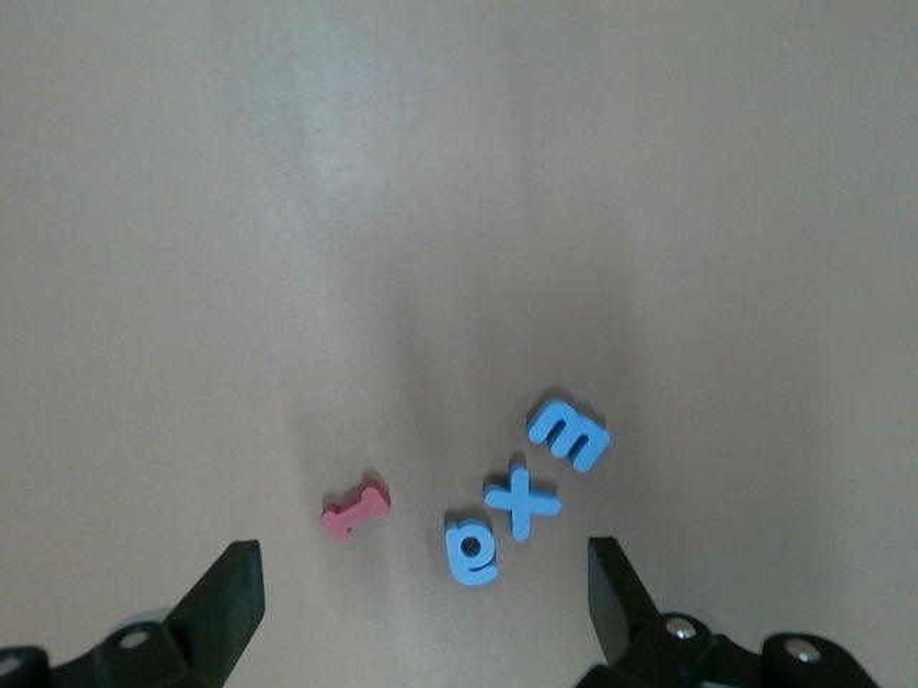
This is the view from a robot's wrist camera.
Relative to the gripper, is the blue letter @ (571, 436) on the left?
No.
How far forward of the tool tip is the blue letter @ (571, 436), along the tool axis in inches? Digits only.
4
